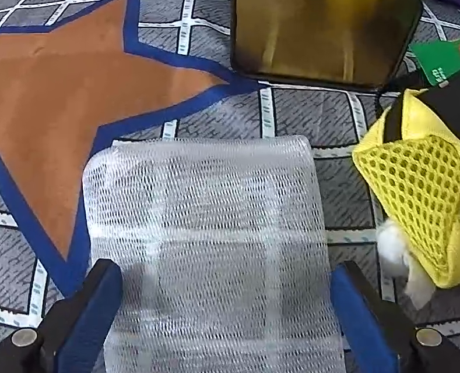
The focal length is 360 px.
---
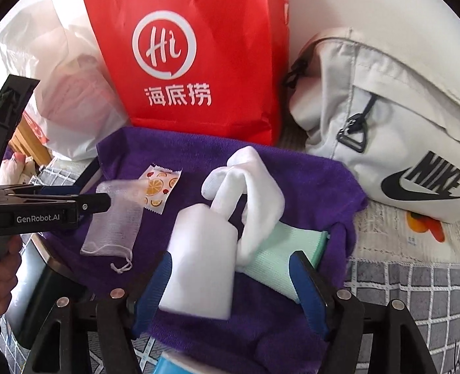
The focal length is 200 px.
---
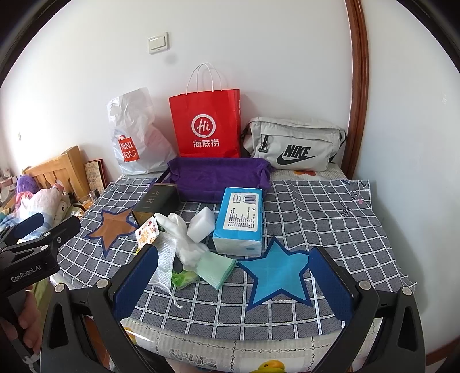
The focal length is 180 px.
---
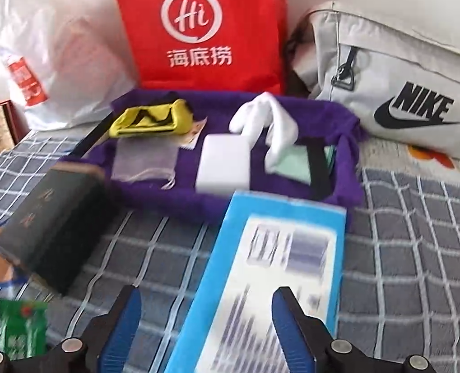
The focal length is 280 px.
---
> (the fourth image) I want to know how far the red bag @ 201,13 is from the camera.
0.320 metres
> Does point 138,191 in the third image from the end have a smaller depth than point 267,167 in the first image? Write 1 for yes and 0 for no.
0
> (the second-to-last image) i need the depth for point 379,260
0.275 metres
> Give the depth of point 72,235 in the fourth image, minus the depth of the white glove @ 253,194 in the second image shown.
0.064 metres
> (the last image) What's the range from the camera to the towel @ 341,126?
0.318 metres
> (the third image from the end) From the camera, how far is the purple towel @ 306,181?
0.208 metres
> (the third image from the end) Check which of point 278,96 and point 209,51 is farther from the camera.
point 278,96
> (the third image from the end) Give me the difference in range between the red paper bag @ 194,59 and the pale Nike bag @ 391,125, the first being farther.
0.034 metres
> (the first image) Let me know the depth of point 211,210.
0.132 metres
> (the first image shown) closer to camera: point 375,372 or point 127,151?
point 375,372
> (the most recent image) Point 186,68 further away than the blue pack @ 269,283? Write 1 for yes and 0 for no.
1
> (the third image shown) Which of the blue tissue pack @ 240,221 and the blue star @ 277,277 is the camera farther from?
the blue tissue pack
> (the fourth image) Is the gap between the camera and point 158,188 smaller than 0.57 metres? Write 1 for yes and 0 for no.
1
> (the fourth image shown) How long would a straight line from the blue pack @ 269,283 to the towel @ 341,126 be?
0.237 metres
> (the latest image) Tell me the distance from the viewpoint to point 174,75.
0.404 metres
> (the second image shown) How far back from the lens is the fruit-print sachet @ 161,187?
0.235 metres
